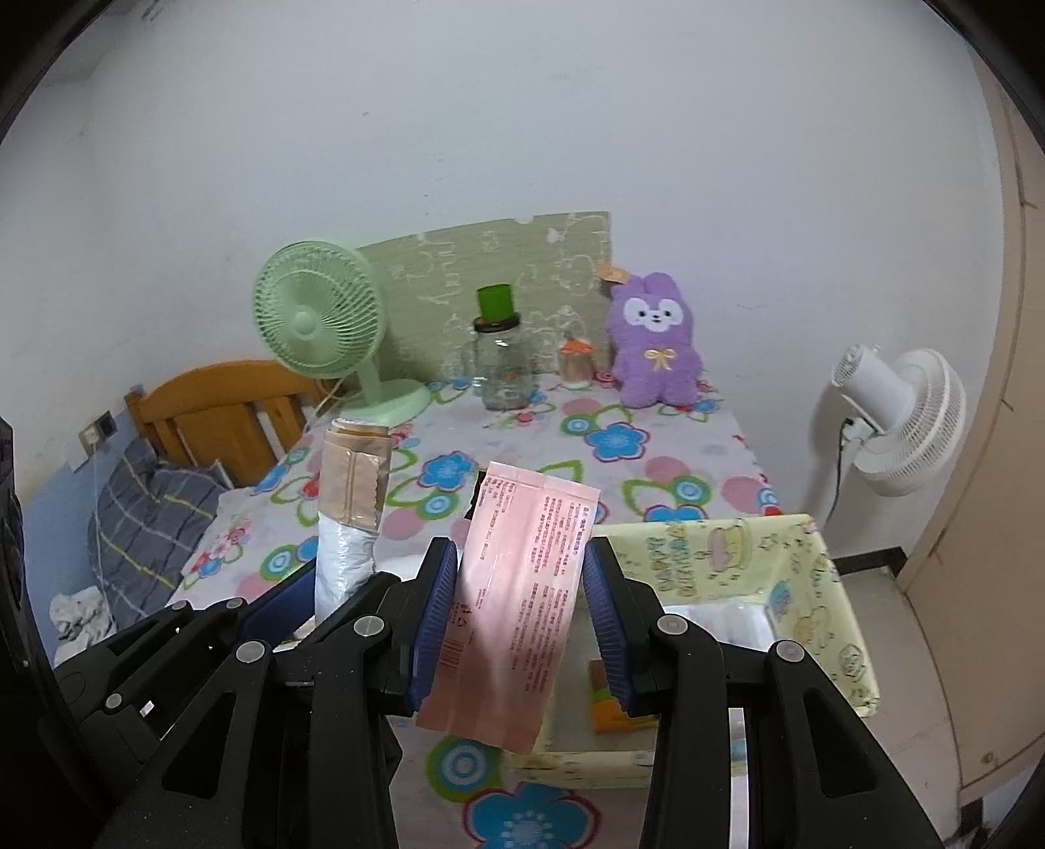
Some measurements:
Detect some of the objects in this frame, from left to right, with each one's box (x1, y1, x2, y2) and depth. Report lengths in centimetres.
wooden chair: [125, 360, 325, 486]; 87.2 cm
green fan: [253, 242, 430, 426]; 47.1 cm
glass jar: [473, 313, 536, 411]; 59.4 cm
yellow storage box: [502, 515, 880, 788]; 25.3 cm
small orange-lidded jar: [558, 338, 594, 390]; 63.8 cm
orange packet: [588, 659, 658, 733]; 20.5 cm
purple plush toy: [606, 272, 703, 408]; 55.3 cm

